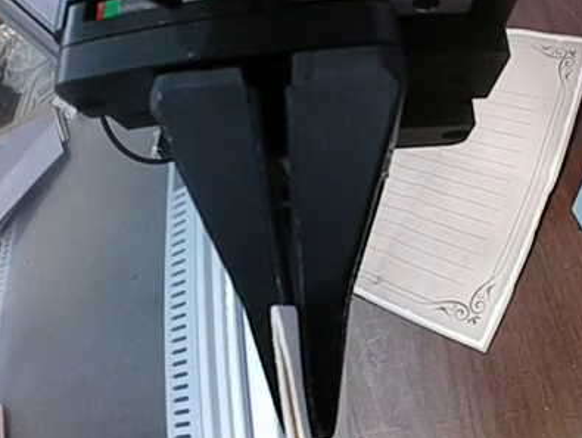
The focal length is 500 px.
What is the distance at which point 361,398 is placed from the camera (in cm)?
32.8

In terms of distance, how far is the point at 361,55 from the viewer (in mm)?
84

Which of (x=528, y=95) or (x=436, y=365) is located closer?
(x=436, y=365)

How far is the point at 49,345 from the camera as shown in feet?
1.736

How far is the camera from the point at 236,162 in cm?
8.9

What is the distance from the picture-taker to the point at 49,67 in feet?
2.858

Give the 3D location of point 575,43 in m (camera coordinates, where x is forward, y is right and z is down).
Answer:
(0.338, 0.226, -0.140)

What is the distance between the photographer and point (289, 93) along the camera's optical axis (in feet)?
0.284

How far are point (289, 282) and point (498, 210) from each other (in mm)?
279

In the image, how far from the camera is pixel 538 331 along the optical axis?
285 mm

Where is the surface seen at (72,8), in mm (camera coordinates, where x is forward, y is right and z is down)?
(95, -48, -45)

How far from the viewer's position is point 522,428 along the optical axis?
0.869 feet

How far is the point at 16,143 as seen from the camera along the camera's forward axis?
75.0 cm

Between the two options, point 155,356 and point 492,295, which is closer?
point 492,295

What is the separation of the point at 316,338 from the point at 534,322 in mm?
250

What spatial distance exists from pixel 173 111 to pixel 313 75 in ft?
0.086

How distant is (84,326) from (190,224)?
0.561ft

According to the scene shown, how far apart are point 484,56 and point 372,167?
0.046m

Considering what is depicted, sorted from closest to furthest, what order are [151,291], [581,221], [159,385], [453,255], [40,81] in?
[581,221]
[453,255]
[159,385]
[151,291]
[40,81]

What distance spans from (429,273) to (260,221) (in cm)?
27.2

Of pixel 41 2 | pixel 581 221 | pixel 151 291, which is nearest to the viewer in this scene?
pixel 581 221

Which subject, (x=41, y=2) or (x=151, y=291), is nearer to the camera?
(x=151, y=291)

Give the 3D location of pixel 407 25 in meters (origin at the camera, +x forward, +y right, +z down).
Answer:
(0.099, 0.024, -0.041)
